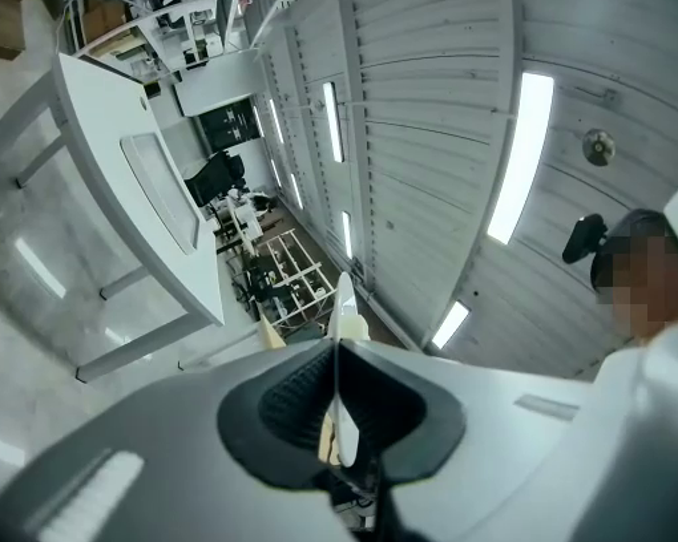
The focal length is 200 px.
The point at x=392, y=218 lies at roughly 2.32 m from the camera.
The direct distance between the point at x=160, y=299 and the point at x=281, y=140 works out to 3.11 m.
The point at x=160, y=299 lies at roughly 1.05 m from the camera.
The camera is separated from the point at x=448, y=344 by 2.50 m.
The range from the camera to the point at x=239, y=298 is 2.84 m.
